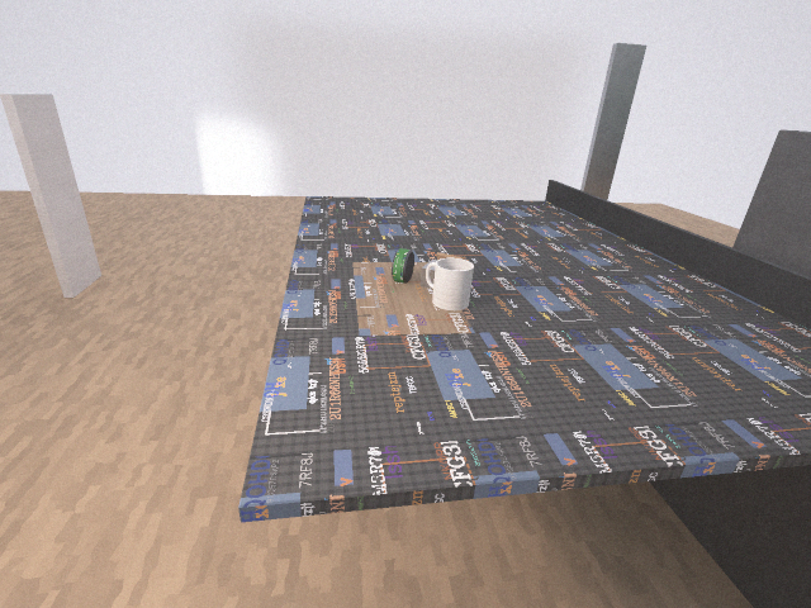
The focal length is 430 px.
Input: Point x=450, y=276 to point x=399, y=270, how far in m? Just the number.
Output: 0.16
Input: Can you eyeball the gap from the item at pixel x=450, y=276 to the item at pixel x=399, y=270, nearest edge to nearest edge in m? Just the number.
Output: 0.05
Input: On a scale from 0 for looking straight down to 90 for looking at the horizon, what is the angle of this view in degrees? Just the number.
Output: 65
